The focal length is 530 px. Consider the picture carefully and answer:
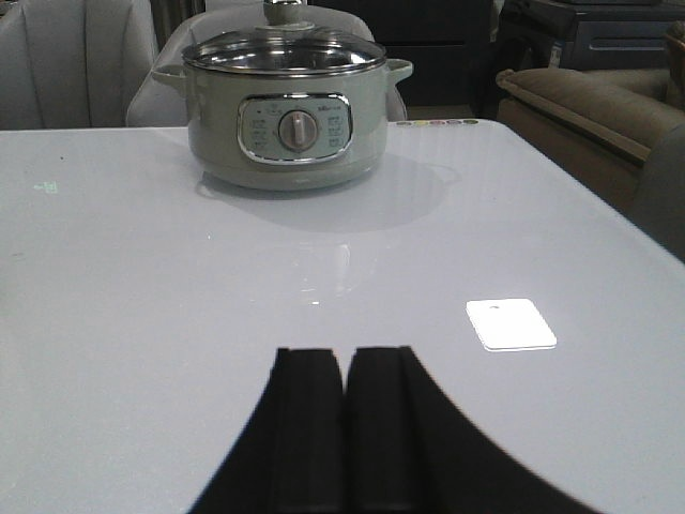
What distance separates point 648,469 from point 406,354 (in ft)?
0.858

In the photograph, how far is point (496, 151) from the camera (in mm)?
756

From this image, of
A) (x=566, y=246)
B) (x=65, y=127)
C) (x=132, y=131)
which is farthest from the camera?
(x=65, y=127)

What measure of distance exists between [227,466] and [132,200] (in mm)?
572

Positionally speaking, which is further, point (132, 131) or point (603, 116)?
point (603, 116)

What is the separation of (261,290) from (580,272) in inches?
11.14

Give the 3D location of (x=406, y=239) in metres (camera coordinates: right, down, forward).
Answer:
(0.067, -0.005, 0.523)

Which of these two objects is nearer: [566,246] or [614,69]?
[566,246]

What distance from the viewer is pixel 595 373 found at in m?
0.362

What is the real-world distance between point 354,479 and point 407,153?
2.271ft

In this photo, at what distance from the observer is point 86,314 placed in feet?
1.364

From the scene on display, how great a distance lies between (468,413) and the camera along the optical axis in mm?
329

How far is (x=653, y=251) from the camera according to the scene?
0.509 meters

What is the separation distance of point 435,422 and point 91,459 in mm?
275

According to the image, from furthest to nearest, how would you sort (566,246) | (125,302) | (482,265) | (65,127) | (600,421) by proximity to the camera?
(65,127) > (566,246) > (482,265) > (125,302) > (600,421)

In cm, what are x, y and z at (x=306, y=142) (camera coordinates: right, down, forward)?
(-3.4, -10.6, 55.2)

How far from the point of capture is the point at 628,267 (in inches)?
19.00

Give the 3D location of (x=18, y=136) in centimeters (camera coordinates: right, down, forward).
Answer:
(-48.1, -16.2, 79.8)

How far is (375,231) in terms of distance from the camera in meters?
0.537

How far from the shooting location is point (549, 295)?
0.443m

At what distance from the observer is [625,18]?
167.9cm

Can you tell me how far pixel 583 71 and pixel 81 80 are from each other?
59.66 inches

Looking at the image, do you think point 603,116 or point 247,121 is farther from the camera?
point 603,116
